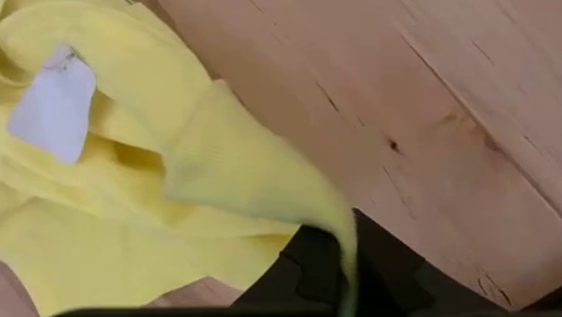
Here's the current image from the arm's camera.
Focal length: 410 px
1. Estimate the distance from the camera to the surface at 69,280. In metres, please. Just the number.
0.254
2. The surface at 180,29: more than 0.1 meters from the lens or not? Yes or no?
yes
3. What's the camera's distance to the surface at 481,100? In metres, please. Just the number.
0.198
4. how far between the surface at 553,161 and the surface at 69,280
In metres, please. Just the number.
0.284
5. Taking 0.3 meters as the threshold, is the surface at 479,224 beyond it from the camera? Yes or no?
no
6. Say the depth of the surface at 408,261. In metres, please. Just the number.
0.072
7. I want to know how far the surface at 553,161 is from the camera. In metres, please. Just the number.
0.195
